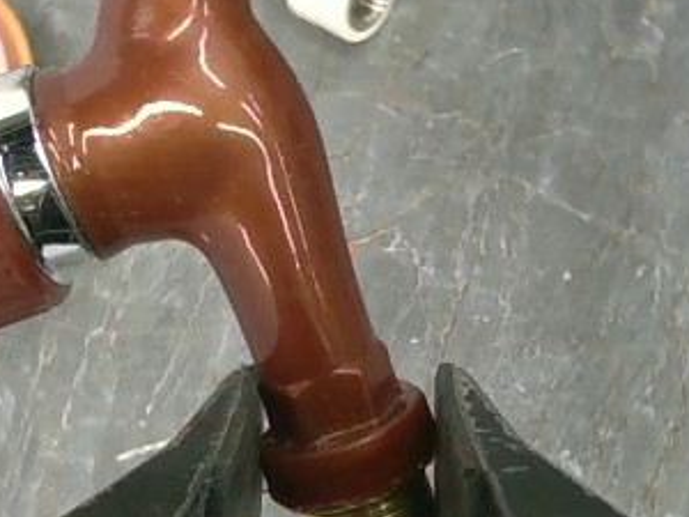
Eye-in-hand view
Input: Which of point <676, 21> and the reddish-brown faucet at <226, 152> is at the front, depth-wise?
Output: the reddish-brown faucet at <226, 152>
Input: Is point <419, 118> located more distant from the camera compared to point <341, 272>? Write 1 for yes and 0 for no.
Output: 1
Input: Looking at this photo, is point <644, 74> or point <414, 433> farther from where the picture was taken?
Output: point <644, 74>
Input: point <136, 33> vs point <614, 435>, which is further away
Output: point <614, 435>
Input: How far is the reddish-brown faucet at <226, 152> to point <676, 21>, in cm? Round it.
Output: 26 cm
